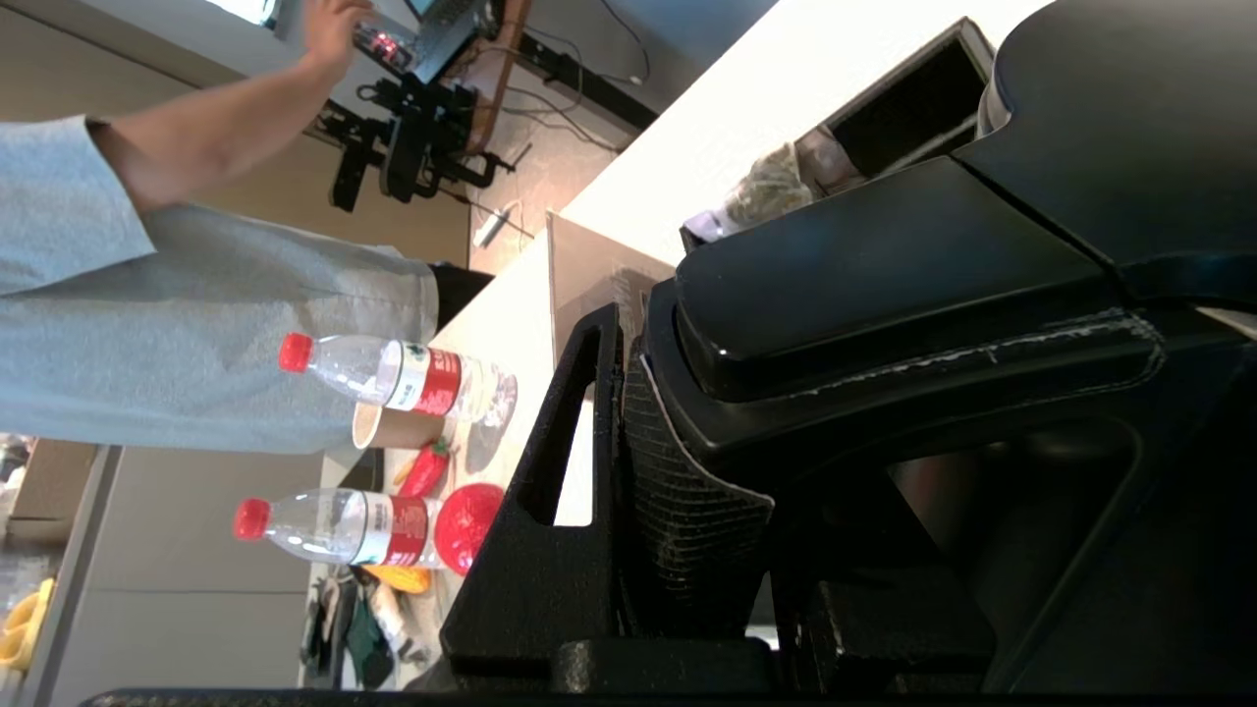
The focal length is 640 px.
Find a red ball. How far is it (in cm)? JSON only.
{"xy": [464, 518], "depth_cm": 52.8}
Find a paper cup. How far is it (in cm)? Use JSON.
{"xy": [386, 428], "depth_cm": 67.5}
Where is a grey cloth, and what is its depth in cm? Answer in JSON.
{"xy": [154, 302], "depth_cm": 75.1}
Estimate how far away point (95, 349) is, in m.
0.72
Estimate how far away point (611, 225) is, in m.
0.57
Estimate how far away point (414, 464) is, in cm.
70.4
